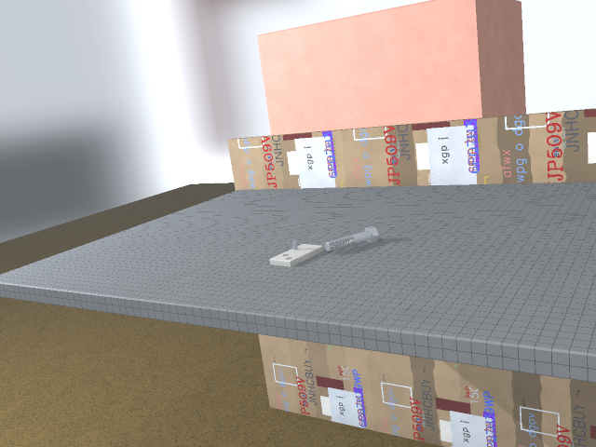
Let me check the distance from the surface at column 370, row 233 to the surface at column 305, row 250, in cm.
11.6 centimeters
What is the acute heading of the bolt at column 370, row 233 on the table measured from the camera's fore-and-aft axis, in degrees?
63 degrees
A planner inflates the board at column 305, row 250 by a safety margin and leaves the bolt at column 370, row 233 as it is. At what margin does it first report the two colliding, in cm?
1.3 centimeters
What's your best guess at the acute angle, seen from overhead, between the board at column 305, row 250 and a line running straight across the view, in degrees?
50 degrees
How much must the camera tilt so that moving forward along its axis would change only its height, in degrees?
77 degrees
